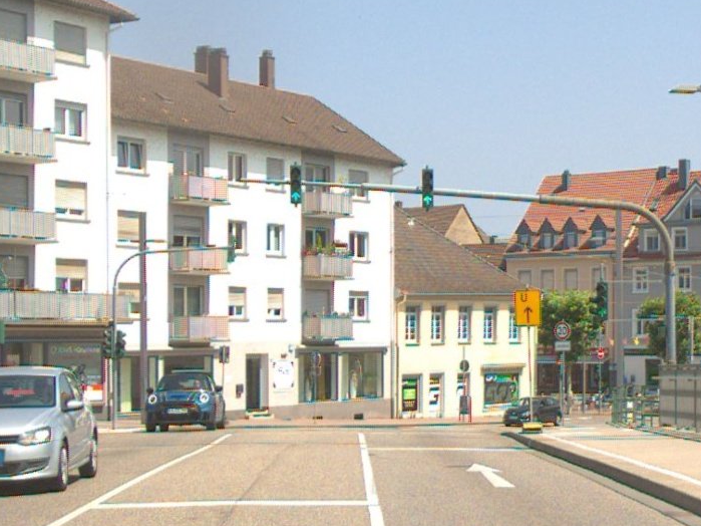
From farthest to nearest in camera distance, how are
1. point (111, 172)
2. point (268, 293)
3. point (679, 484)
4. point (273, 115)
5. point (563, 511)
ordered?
point (273, 115)
point (268, 293)
point (111, 172)
point (679, 484)
point (563, 511)

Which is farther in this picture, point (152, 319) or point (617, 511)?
point (152, 319)

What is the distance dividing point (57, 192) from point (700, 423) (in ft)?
119

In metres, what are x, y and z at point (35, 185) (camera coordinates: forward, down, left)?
(61.09, -2.69, 11.58)

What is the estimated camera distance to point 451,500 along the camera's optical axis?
1729 cm

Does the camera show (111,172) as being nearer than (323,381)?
Yes

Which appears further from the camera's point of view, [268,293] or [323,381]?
[323,381]

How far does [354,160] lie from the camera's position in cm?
8026

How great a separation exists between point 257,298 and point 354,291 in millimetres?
7945

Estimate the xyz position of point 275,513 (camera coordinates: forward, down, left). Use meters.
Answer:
(15.95, 2.34, 0.74)

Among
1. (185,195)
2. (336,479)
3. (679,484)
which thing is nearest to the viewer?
(679,484)

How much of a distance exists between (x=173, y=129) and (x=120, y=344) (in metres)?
16.4

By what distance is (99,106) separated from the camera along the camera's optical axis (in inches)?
2523

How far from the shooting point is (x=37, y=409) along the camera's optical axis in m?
19.9

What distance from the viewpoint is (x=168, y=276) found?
68.8m

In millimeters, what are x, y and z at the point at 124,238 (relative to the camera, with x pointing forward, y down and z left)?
(66914, -946, 9151)

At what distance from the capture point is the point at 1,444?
19.2 m

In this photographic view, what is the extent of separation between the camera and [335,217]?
7751cm

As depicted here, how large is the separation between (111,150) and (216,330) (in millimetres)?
9397

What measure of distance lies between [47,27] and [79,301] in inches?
388

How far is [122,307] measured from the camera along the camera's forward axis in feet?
206

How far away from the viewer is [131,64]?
7481 cm

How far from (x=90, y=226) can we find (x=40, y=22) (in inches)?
295
